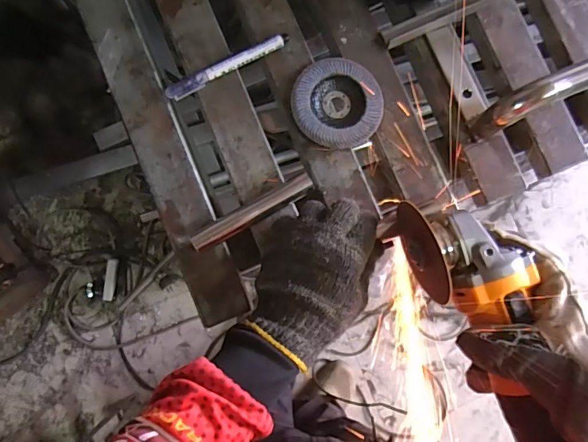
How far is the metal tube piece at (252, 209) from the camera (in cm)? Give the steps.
Edges: (192, 246), (309, 178)
True size parallel to the image plane ~ 13.0 cm
Size in pixels = sqrt((309 - 192)**2 + (246 - 178)**2) = 135 px
Focal length ~ 450 px
Depth = focal length * true size / size in pixels = 450 * 13.0 / 135 = 43.3 cm
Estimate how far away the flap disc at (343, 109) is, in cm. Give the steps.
Edges: (290, 103), (384, 103)
True size parallel to the image plane ~ 9.4 cm
Size in pixels = 384 - 290 = 94 px
Depth = focal length * true size / size in pixels = 450 * 9.4 / 94 = 45.0 cm
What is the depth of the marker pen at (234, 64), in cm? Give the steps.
Edges: (166, 97), (288, 36)
True size parallel to the image plane ~ 13.6 cm
Size in pixels = sqrt((288 - 166)**2 + (97 - 36)**2) = 136 px
Depth = focal length * true size / size in pixels = 450 * 13.6 / 136 = 45.0 cm
